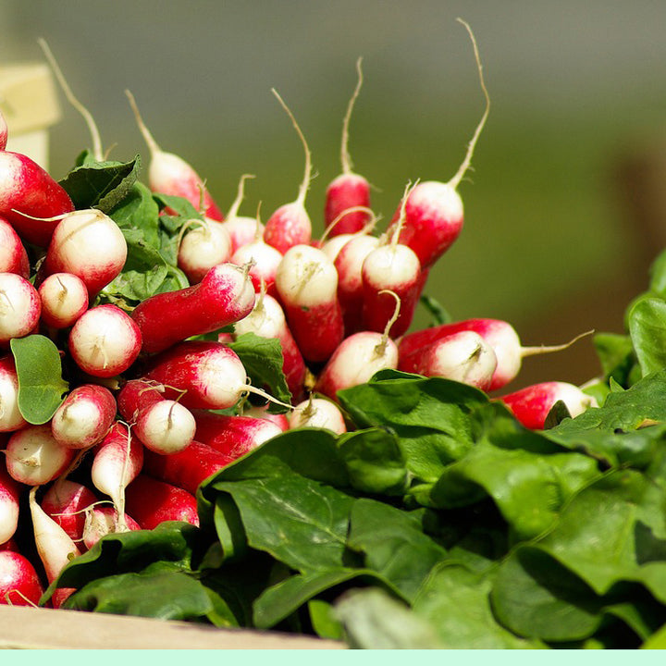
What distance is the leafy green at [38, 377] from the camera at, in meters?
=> 0.398 meters.
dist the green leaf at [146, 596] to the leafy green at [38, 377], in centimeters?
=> 8.7 centimeters.
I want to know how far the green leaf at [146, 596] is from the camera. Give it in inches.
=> 14.0 inches.
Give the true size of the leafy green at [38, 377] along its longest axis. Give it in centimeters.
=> 2.9 centimeters.
